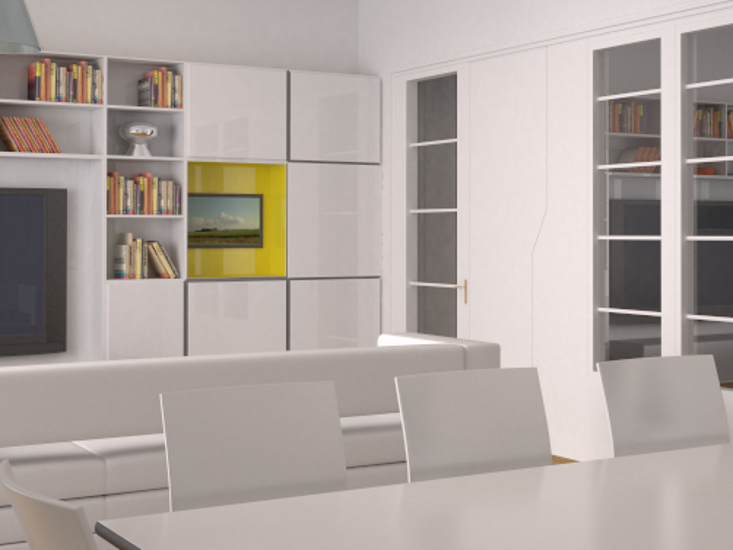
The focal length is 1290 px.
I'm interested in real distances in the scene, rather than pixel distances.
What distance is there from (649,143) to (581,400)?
1.56 meters

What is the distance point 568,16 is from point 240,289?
3.06 metres

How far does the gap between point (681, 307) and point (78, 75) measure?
427 cm

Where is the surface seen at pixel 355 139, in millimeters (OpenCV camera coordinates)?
(-77, -989, 9456)

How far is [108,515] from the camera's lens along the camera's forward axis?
480 cm

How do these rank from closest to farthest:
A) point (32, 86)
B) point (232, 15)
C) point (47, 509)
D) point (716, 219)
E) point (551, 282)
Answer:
point (47, 509) → point (716, 219) → point (551, 282) → point (32, 86) → point (232, 15)

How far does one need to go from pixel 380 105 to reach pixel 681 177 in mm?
3391

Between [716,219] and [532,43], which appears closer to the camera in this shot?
[716,219]

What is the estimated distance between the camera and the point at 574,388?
7.49 metres

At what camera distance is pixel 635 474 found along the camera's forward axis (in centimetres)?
319

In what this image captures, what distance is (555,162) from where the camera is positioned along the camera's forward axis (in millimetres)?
7623

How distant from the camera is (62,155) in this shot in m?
8.52

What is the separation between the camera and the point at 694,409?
4061 mm

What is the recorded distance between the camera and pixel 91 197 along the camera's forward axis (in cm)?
888

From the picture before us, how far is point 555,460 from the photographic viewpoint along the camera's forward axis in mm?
7515

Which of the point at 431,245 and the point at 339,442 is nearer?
the point at 339,442

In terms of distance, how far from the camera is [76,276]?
29.1ft

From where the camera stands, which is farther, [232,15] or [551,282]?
[232,15]

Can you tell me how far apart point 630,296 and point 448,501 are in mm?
4370

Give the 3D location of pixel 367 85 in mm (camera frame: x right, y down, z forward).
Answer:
(7, -1389, 9485)

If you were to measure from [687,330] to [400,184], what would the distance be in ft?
10.3

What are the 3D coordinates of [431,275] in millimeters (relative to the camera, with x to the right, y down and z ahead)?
(483, -1, 9605)

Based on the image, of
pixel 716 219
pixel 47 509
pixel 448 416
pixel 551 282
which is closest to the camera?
pixel 47 509
